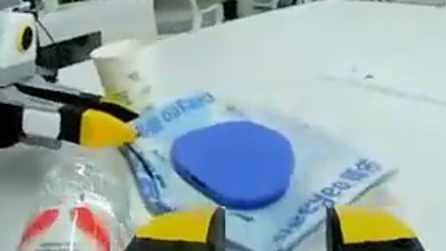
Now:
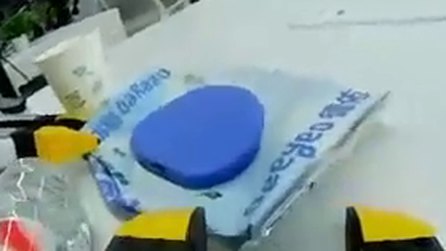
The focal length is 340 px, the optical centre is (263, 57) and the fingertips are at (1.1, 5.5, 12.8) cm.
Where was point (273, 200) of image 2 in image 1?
[299, 234]
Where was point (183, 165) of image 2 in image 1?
[219, 186]
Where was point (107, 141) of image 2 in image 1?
[147, 141]
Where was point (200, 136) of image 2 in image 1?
[238, 165]
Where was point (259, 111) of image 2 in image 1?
[291, 157]
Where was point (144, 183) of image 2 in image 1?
[179, 189]
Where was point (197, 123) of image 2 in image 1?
[236, 153]
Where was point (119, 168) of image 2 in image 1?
[159, 171]
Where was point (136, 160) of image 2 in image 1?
[174, 167]
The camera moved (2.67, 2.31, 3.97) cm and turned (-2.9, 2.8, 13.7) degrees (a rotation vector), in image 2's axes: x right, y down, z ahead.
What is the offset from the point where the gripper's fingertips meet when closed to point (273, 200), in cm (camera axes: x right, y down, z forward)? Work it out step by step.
In image 1: (299, 234)
Lens distortion: too large to triangulate
Depth by eye ≈ 12.7 cm
Right of the camera ≈ 0.4 cm
Down from the camera ≈ 5.7 cm
Offset = (right, down, depth) - fingertips = (0.4, 5.7, 12.7) - (1.1, 5.5, 12.8) = (-0.7, 0.2, -0.1) cm
Between the fingers? yes
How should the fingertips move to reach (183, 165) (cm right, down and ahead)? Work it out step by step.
In image 1: (219, 186)
Lens distortion: too large to triangulate
Depth by eye ≈ 16.2 cm
Right of the camera ≈ -4.0 cm
Down from the camera ≈ 5.4 cm
Offset = (right, down, depth) - fingertips = (-4.0, 5.4, 16.2) - (1.1, 5.5, 12.8) = (-5.1, -0.1, 3.4) cm
Between the fingers? no
